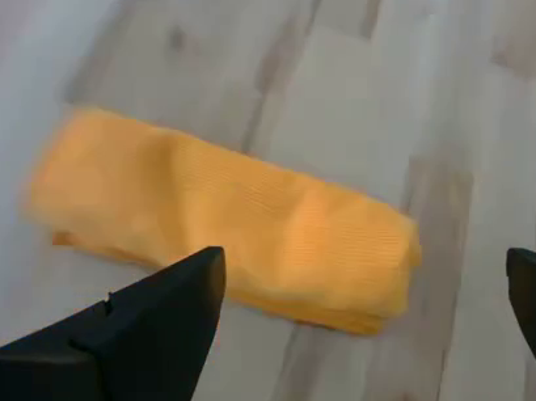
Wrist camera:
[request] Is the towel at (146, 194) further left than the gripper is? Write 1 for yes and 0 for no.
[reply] 1
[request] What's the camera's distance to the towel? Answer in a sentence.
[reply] The distance from the camera to the towel is 8.1 in.
